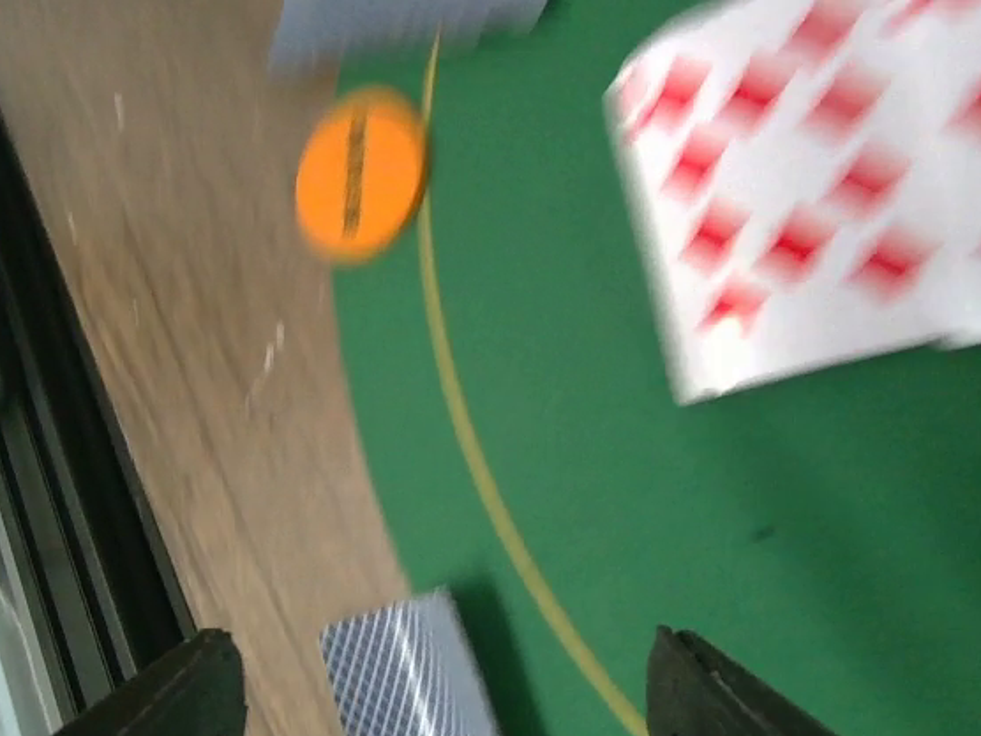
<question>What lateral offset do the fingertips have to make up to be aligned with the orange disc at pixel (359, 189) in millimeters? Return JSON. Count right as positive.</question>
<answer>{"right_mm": -27}</answer>
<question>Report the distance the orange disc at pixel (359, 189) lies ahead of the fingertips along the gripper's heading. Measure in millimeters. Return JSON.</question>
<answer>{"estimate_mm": 150}</answer>
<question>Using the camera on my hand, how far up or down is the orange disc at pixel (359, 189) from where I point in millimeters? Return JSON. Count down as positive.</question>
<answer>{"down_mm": -47}</answer>
